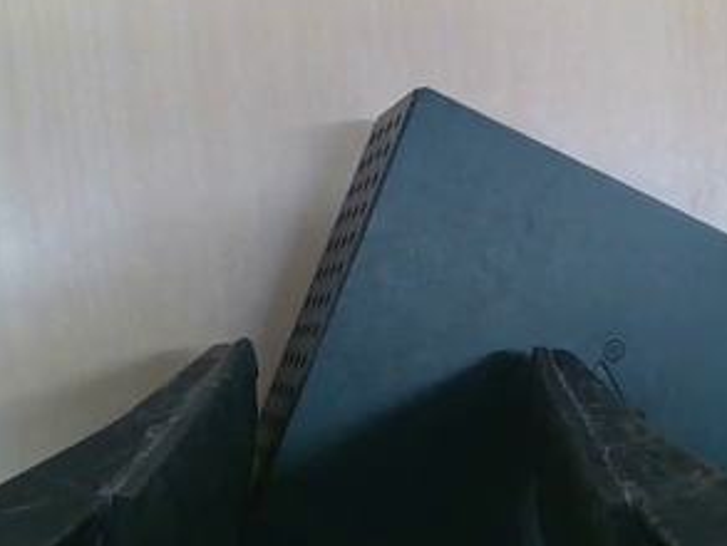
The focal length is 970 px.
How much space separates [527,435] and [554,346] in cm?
1.4

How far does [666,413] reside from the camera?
0.490ft

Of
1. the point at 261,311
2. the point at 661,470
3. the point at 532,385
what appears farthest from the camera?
the point at 261,311

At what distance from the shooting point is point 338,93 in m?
0.168

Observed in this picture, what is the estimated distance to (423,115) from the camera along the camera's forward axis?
5.57 inches

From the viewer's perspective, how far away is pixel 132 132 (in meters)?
0.159

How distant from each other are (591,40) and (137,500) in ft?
0.417

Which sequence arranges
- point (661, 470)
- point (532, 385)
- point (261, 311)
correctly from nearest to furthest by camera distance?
point (661, 470) < point (532, 385) < point (261, 311)

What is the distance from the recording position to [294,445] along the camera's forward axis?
0.137m

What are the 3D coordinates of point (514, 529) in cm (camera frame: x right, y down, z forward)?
(2.3, 3.8, 14.3)

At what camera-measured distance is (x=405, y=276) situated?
14.2 cm

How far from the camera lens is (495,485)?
0.143m

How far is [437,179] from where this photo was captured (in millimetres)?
142

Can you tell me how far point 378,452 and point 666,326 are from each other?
0.049 meters

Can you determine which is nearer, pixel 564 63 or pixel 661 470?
pixel 661 470

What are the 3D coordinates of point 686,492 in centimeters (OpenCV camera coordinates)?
(2.9, 2.0, 8.7)

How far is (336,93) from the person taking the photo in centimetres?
16.7

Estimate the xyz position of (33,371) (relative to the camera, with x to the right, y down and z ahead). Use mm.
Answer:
(-51, 15, 153)

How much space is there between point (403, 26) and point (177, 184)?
4.8cm

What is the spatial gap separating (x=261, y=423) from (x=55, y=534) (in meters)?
0.074

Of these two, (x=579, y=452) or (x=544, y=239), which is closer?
(x=579, y=452)

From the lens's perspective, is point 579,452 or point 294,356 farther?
point 294,356
